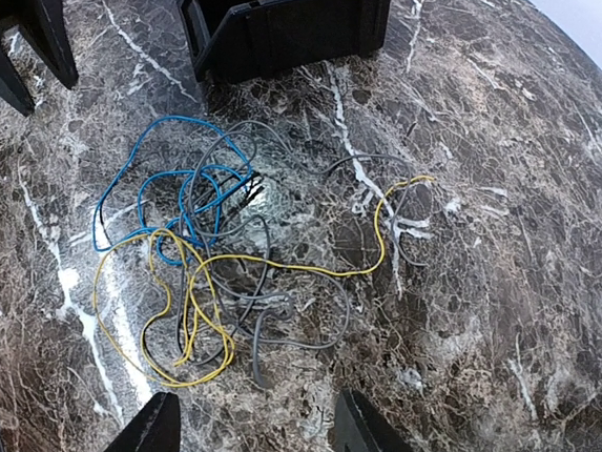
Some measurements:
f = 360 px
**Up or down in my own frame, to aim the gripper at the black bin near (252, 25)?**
up

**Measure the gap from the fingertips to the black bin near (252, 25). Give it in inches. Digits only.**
9.3

